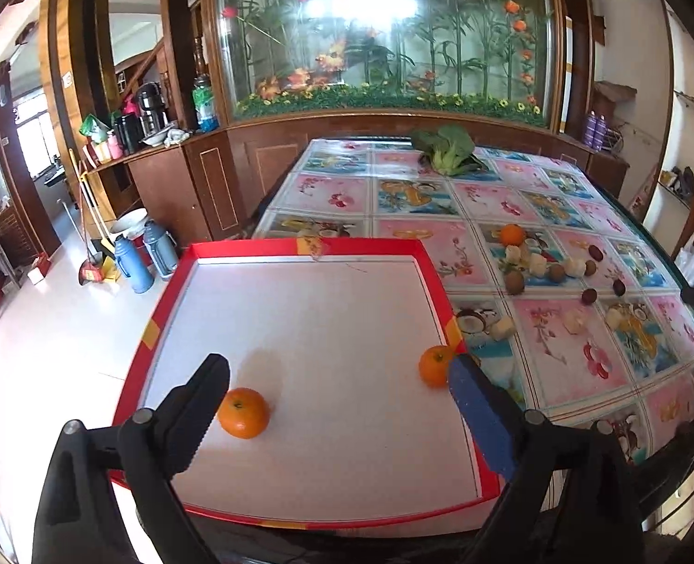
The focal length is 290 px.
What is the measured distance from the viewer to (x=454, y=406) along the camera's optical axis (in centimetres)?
18.8

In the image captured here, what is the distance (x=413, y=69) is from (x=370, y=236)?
4.088 feet

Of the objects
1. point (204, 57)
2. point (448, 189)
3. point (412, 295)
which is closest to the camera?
point (412, 295)

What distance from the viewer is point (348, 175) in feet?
1.68

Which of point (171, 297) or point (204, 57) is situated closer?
point (171, 297)

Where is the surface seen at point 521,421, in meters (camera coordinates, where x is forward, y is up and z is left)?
(0.064, -0.040, -0.050)

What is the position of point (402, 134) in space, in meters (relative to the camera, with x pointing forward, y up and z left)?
(1.225, 0.705, -0.269)

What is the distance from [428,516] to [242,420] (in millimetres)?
131

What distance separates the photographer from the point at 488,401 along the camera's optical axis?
7.5cm

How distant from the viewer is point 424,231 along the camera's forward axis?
0.37 meters

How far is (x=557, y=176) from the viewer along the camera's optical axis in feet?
1.78

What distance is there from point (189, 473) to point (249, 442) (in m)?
0.05

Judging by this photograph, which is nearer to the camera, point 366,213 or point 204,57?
point 366,213

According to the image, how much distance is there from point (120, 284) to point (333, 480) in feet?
6.45

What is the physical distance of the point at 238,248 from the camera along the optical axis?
0.984 ft

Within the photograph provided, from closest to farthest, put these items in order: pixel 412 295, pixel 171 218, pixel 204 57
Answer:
pixel 412 295, pixel 204 57, pixel 171 218

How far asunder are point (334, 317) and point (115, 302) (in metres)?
1.76

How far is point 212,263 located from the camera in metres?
0.30

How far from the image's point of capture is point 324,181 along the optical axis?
486 mm

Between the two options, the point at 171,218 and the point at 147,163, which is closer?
the point at 147,163

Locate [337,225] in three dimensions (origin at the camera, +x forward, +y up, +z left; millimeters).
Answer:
(382, 76, 12)

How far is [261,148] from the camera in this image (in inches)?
50.99

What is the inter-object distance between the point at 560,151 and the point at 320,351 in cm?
171.3
